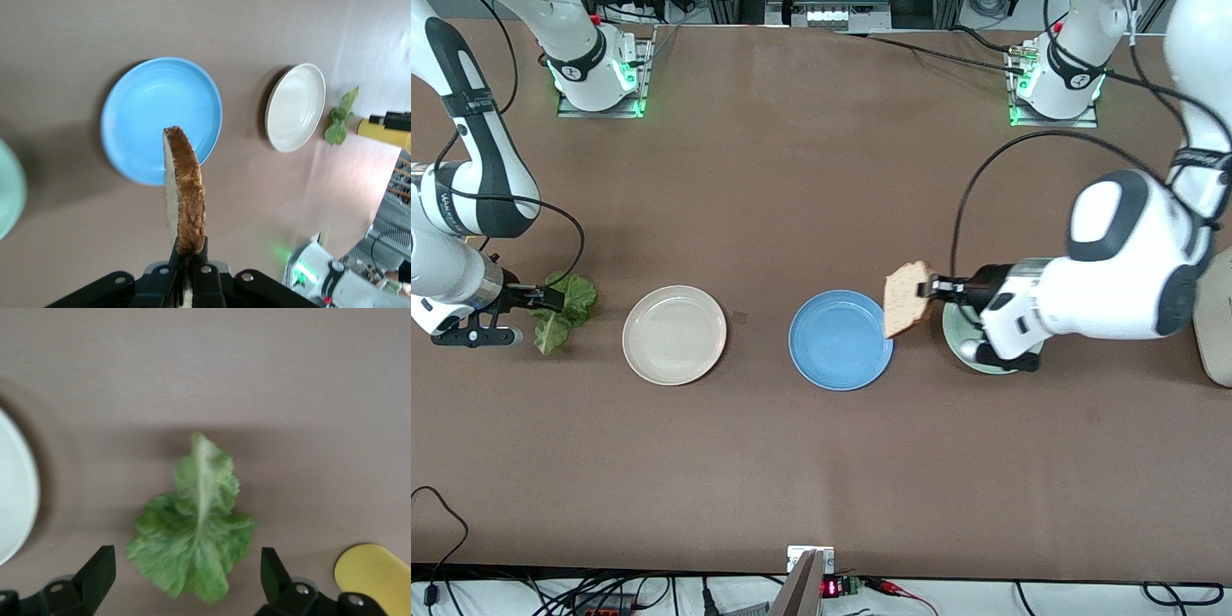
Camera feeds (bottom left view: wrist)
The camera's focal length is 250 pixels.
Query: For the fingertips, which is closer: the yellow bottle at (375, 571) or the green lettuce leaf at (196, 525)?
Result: green lettuce leaf
